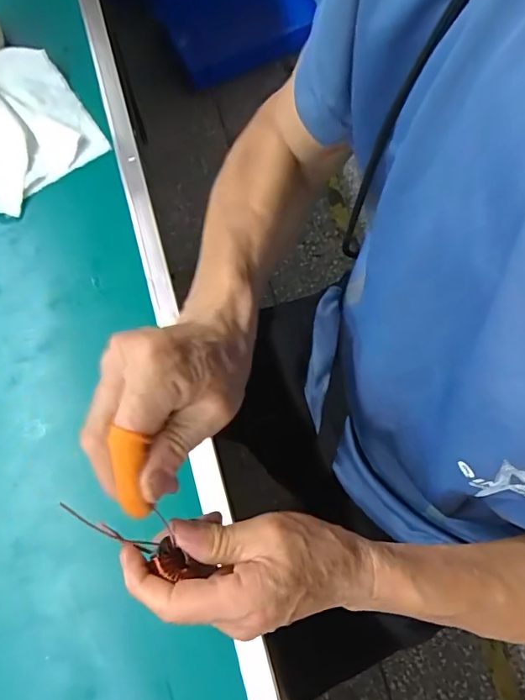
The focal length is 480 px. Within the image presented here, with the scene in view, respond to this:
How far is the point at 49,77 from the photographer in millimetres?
485

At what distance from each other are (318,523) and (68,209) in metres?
0.350

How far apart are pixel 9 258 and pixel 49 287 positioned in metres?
0.047

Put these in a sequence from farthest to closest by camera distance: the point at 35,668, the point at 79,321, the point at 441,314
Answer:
1. the point at 79,321
2. the point at 35,668
3. the point at 441,314

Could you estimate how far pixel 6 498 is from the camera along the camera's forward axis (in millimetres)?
335

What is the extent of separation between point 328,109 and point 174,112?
3.917ft

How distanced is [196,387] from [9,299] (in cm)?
24.4

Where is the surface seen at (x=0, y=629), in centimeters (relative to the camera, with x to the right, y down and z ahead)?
(-18.6, 20.2, 29.8)

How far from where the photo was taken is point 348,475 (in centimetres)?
47.6

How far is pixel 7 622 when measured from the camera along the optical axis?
0.980ft

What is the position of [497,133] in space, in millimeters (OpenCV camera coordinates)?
(89, -76, 204)

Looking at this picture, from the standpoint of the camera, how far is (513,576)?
0.285 metres

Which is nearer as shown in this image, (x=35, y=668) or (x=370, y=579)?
(x=370, y=579)

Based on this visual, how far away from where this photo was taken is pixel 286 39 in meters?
1.498

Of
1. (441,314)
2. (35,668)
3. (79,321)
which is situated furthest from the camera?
(79,321)

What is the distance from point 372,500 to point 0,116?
494 millimetres

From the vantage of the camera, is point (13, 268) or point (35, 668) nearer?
point (35, 668)

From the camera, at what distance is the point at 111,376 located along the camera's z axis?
9.11 inches

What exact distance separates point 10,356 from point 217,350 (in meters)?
0.222

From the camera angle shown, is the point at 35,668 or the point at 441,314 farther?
the point at 35,668

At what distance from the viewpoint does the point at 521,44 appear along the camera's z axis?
0.652 ft

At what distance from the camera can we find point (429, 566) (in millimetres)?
279

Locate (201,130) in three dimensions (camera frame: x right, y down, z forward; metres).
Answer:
(-0.171, -0.554, 1.424)
